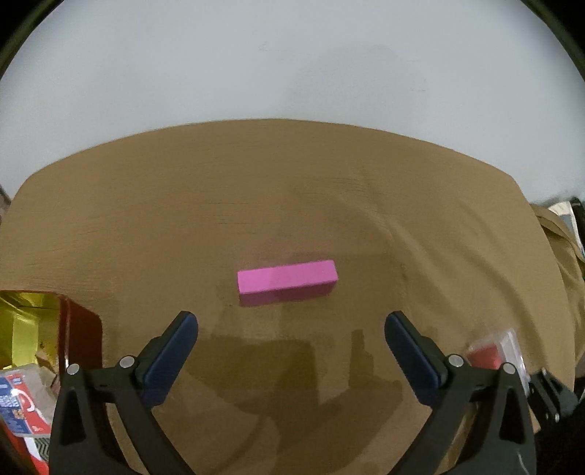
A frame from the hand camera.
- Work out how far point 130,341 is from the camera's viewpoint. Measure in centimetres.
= 12.1
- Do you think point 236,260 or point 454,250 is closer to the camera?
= point 236,260
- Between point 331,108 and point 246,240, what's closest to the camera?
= point 246,240
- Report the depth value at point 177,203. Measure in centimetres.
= 19.2
